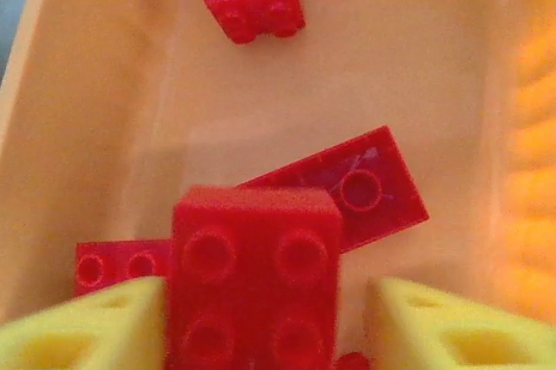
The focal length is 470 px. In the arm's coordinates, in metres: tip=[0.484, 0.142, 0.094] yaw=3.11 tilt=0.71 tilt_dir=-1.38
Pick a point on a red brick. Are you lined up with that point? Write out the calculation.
Red brick: at (254, 250)
Spot straight below the gripper: (269, 301)
Error right in the image ~ 0.000 m
Error up in the image ~ 0.010 m
Image right, in the arm's axes = (cos(yaw), sin(yaw)) = (cos(3.11), sin(3.11)) = (-1.000, 0.032)
Image up, in the arm's axes = (-sin(yaw), cos(yaw)) = (-0.032, -1.000)
Move = error right * image right + error up * image up = 0.000 * (-1.000, 0.032) + 0.010 * (-0.032, -1.000) = (0.000, -0.010) m
Target = tip + move = (0.484, 0.142) + (0.000, -0.010) = (0.484, 0.132) m
Distance to move = sqrt(0.000**2 + (-0.010)**2) = 0.010 m
Lined up (within 0.02 m)? 0.010 < 0.02, so yes
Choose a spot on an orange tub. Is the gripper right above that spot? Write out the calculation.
Orange tub: at (554, 131)
Spot straight below the gripper: (269, 301)
Error right in the image ~ 0.079 m
Error up in the image ~ 0.044 m
Image right, in the arm's axes = (cos(yaw), sin(yaw)) = (cos(3.11), sin(3.11)) = (-1.000, 0.032)
Image up, in the arm's axes = (-sin(yaw), cos(yaw)) = (-0.032, -1.000)
Move = error right * image right + error up * image up = 0.079 * (-1.000, 0.032) + 0.044 * (-0.032, -1.000) = (-0.080, -0.041) m
Target = tip + move = (0.484, 0.142) + (-0.080, -0.041) = (0.404, 0.101) m
Distance to move = sqrt((-0.080)**2 + (-0.041)**2) = 0.090 m
Lined up (within 0.02 m)? 0.090 >= 0.02, so no
